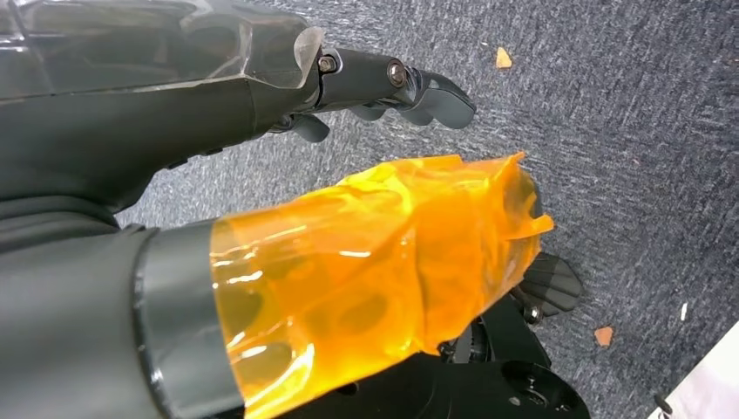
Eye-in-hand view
Operator: Estimate how far the spot at (x=578, y=78) lies from the spot at (x=692, y=73) in the physical scene. (Unit: cm) Reply in plain English.
Robot: I'd say 13.0 cm.
Operator: Report the point-to-point distance between the spot at (x=602, y=147) and the spot at (x=722, y=57). (Unit: cm) Reply in plain English.
Robot: ~16.1 cm
Operator: Determine the distance from the spot at (x=641, y=312) to the spot at (x=682, y=205). (Unit: cm) Reply in plain English.
Robot: Roughly 15.6 cm.
Operator: Need depth of the spot at (x=641, y=312) from the camera. (Unit: cm) Reply in plain English.
Robot: Maybe 52.7 cm.
Operator: So how far away from us is the spot at (x=722, y=57) in this picture? (Unit: cm) Reply in plain English.
Robot: The camera is 46.6 cm from the spot at (x=722, y=57).
Operator: Would you say the spot at (x=698, y=78) lies more than 30 cm from where the camera is? Reply YES or NO.
Robot: YES
Operator: Tell me how far into the scene the spot at (x=578, y=78) sits, measured from the camera. (Unit: cm) Reply in plain English.
Robot: 54.8 cm, roughly.
Operator: Let me know the depth of the spot at (x=682, y=205). (Unit: cm) Reply in plain English.
Robot: It's roughly 49.5 cm from the lens.
